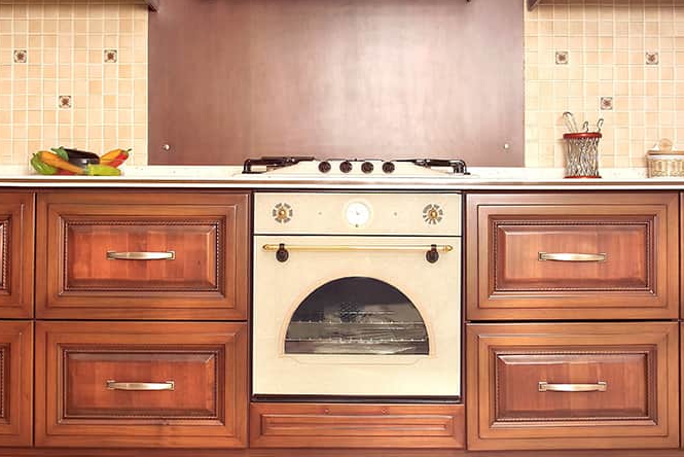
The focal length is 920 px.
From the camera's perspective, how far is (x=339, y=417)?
256 centimetres

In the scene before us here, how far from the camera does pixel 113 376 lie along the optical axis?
255 cm

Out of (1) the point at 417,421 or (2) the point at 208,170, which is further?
(2) the point at 208,170

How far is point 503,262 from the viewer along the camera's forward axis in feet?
8.49

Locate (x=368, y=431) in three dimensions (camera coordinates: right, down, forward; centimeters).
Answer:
(7, 56, 256)

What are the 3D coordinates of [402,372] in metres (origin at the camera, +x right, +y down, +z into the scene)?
(0.17, 0.40, 2.57)

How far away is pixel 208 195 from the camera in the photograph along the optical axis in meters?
2.56

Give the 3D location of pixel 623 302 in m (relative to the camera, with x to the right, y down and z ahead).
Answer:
(0.79, 0.20, 2.59)

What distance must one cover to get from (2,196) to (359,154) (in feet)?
3.90

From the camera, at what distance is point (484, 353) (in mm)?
2576

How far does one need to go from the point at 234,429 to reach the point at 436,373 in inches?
22.9

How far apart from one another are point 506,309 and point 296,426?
26.3 inches

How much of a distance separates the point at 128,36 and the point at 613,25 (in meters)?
1.68

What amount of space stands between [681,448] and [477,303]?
69 cm

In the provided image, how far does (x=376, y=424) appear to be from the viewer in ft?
8.41

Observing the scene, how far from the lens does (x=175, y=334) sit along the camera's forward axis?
2553mm

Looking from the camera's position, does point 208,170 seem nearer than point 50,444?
No

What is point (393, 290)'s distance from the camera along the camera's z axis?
2.58 metres

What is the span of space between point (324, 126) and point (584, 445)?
133 cm

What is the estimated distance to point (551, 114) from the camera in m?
3.17

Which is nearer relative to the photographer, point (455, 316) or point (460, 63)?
point (455, 316)
